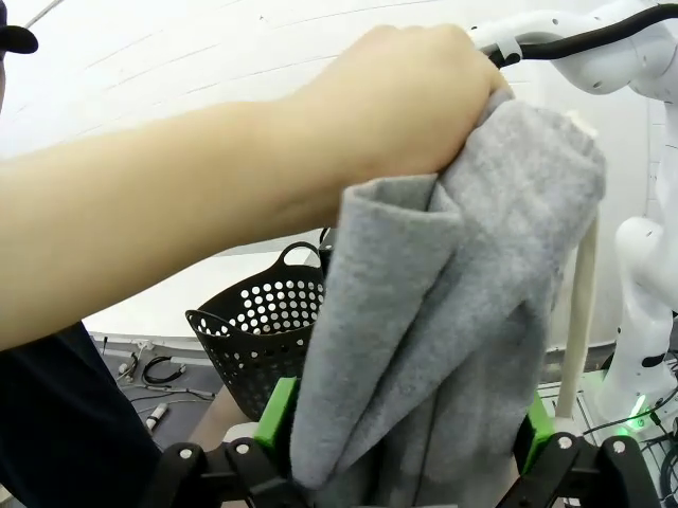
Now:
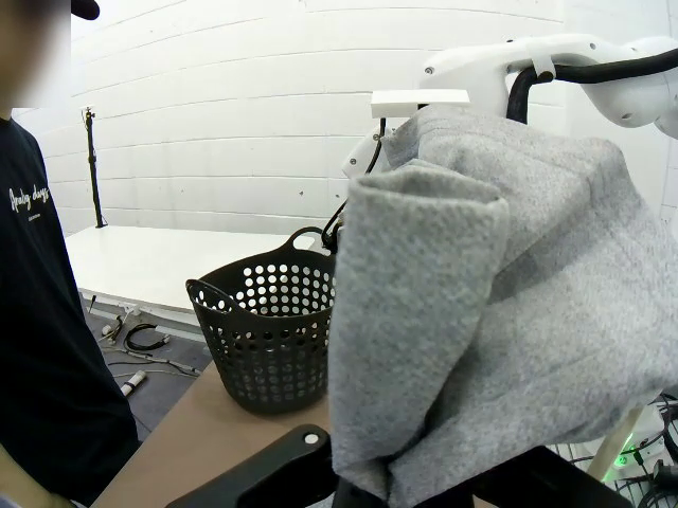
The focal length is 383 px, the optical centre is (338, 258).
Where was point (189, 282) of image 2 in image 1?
[188, 312]
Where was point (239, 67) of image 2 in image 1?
[213, 93]
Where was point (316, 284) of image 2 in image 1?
[312, 296]
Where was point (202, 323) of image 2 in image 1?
[207, 350]
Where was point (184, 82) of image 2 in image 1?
[162, 115]
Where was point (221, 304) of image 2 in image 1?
[224, 329]
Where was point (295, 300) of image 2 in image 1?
[294, 314]
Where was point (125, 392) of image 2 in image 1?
[150, 425]
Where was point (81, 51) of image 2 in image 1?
[56, 99]
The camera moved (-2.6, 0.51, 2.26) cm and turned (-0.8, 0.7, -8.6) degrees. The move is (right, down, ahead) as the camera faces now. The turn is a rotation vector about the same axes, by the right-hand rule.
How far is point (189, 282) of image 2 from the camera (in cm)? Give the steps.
In image 1: (188, 312)
Lens distortion: too large to triangulate
Depth ≈ 52.9 cm
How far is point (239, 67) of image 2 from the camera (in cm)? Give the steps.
In image 1: (213, 93)
Lens distortion: too large to triangulate
Depth ≈ 165.5 cm
